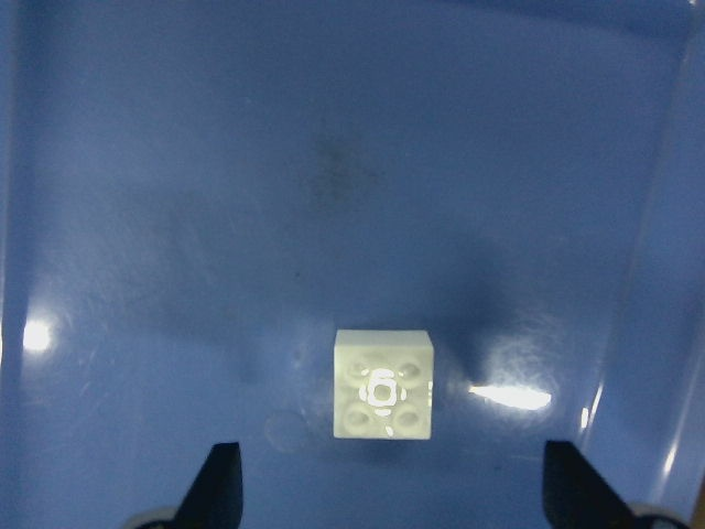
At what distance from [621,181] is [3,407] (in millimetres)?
253

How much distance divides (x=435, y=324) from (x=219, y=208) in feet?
0.307

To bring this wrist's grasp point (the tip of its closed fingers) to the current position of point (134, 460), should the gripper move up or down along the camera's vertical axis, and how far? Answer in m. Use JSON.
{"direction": "down", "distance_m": 0.022}

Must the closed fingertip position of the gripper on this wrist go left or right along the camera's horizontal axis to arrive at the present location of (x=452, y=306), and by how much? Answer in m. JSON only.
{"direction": "right", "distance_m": 0.025}

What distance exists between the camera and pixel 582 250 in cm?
19.3

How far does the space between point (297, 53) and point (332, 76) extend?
14 millimetres

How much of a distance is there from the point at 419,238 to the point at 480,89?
0.058m

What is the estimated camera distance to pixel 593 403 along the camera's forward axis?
0.195 metres

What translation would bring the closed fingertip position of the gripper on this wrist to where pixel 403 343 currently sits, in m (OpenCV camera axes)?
(0.005, -0.030, 0.021)

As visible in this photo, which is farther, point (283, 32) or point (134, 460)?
point (134, 460)

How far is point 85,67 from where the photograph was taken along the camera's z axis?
7.21 inches

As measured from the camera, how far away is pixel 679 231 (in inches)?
6.70

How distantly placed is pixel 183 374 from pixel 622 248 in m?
0.176

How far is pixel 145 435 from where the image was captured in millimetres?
208

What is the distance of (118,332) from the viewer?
20.0 centimetres

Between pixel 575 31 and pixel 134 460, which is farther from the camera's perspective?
pixel 134 460

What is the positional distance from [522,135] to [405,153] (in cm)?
4.3

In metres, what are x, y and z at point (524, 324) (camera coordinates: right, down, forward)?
(0.066, 0.023, 0.199)

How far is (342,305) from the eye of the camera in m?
0.198

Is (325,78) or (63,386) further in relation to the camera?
(63,386)

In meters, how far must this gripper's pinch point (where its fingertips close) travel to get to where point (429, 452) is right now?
0.056

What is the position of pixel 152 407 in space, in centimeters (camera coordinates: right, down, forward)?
(-8.2, 5.7, 20.6)

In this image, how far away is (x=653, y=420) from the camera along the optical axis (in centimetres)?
18.3

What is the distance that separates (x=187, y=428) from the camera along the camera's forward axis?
0.208 m

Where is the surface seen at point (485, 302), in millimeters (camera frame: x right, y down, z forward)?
(50, 14, 197)
